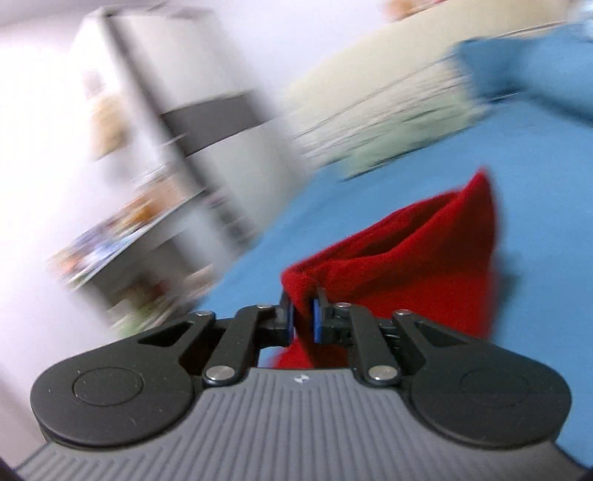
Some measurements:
### Depth to pixel [230, 112], please.
156 cm

### Are the camera and pixel [282, 463] separated by more than 2 cm?
yes

### What's the camera's distance to pixel [189, 282]?
110 cm

